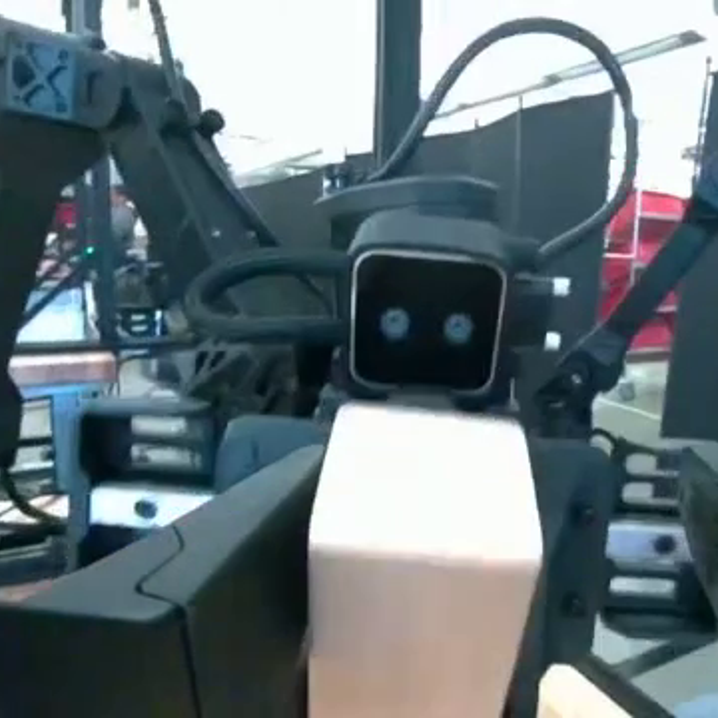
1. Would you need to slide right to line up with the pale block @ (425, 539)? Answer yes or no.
No.
